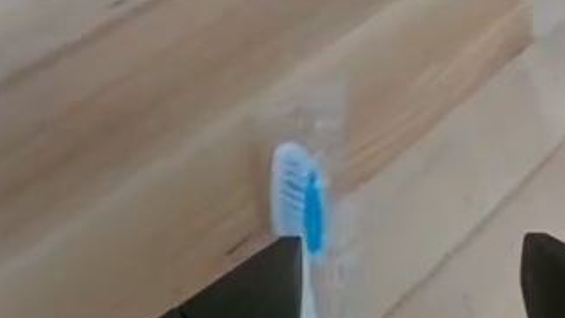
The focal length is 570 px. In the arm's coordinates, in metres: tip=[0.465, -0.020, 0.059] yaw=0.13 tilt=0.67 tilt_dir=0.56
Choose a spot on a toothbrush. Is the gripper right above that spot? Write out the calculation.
Toothbrush: pixel (295, 177)
Where the gripper would land: (273, 209)
Error right in the picture ≈ 0.007 m
Error up in the picture ≈ 0.008 m
Picture right, in the arm's axes = (cos(yaw), sin(yaw)) = (cos(0.13), sin(0.13)) = (0.992, 0.130)
Picture up, in the arm's axes = (-sin(yaw), cos(yaw)) = (-0.130, 0.992)
Move = error right × picture right + error up × picture up = 0.007 × (0.992, 0.130) + 0.008 × (-0.130, 0.992) = (0.006, 0.009) m
Goal = tip + move = (0.465, -0.020) + (0.006, 0.009) = (0.471, -0.011) m
Distance to move = √(0.006² + 0.009²) = 0.011 m
Lined up (within 0.02 m)? 0.011 < 0.02, so yes
